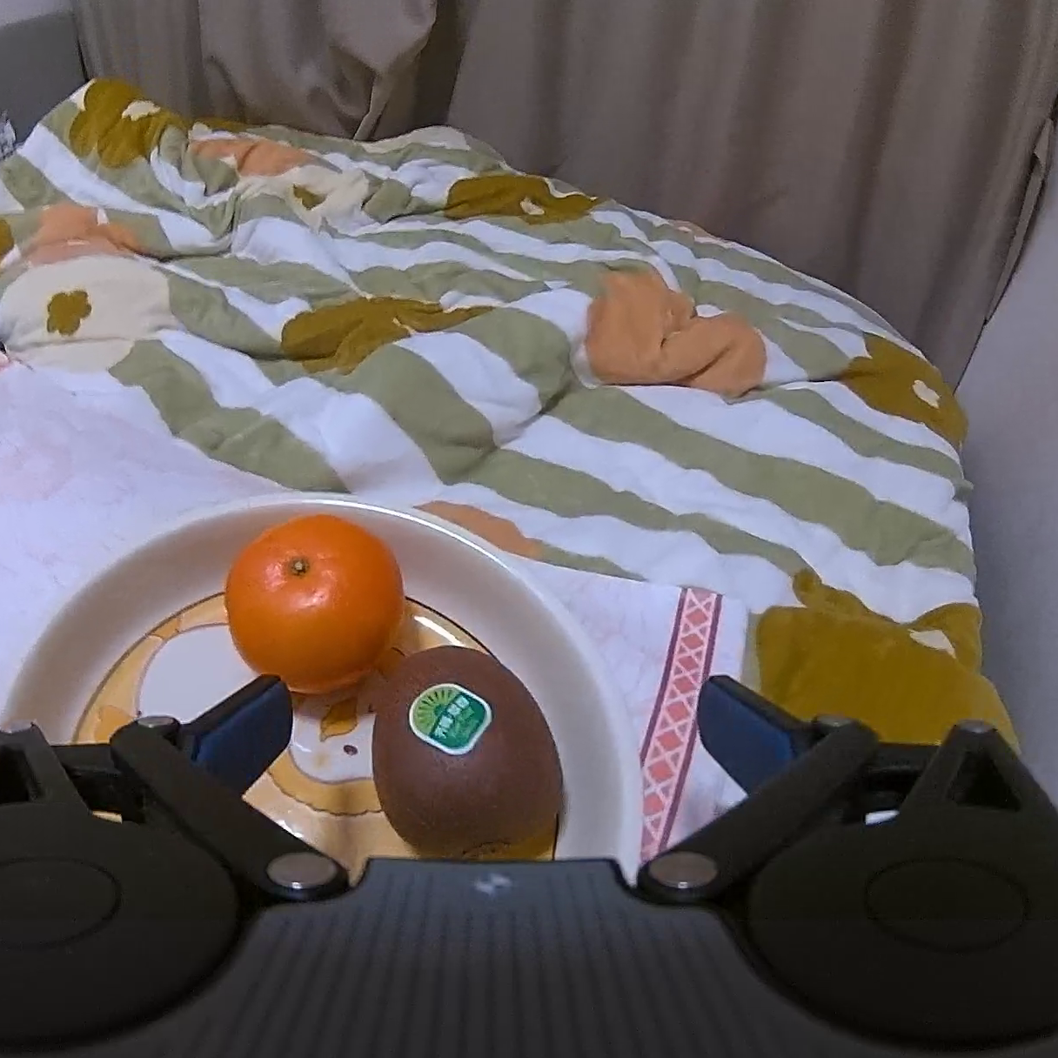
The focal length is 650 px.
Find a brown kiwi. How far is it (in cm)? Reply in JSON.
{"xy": [465, 765], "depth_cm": 15.9}
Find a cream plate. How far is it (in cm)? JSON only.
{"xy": [142, 644], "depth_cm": 20.8}
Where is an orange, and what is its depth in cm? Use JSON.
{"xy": [316, 596], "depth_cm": 18.5}
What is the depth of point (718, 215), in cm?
107.7
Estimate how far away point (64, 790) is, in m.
0.066
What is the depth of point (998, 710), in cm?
31.7
